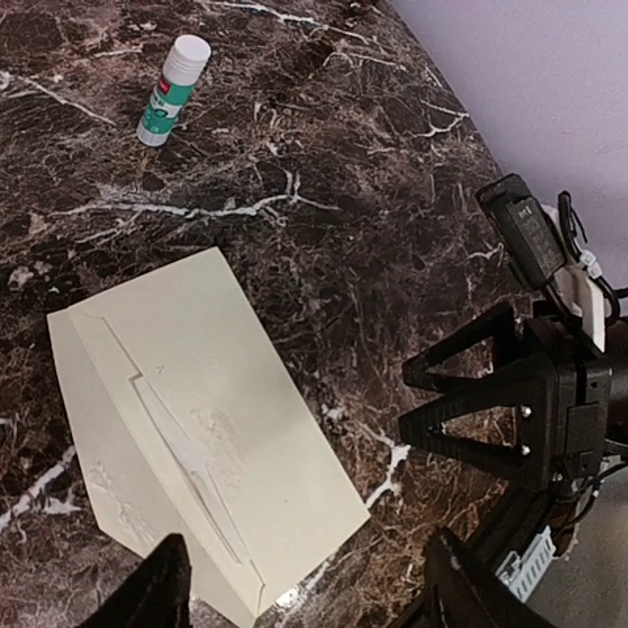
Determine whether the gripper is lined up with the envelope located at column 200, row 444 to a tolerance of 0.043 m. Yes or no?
no

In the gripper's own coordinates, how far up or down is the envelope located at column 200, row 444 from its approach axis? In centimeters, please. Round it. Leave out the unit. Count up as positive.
-8

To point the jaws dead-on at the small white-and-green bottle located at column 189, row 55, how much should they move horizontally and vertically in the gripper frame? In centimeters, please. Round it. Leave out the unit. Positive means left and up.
[7, 13]

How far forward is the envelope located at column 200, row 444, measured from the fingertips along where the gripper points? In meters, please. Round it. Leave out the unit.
0.14

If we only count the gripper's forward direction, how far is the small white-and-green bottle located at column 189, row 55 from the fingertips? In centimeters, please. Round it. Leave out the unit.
20

